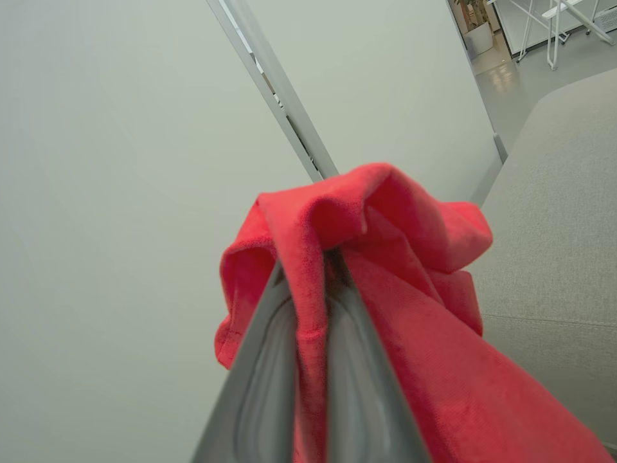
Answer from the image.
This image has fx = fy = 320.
Prompt: How far is the surface at (549, 294) from me, looking through this camera?
Response: 44.3 centimeters

Prompt: Checking: how far is the surface at (6, 24) from my camera right now?
Response: 40.3 centimeters

Prompt: From the camera's point of view, which is nearer: the surface at (529, 85) or the surface at (83, 80)?
Response: the surface at (83, 80)

Prompt: Along the viewing direction, how far away is the surface at (83, 294)?
Response: 45.0 centimeters

Prompt: Work out how far the surface at (67, 84) is from the camera's viewpoint.
Response: 44.8 centimeters

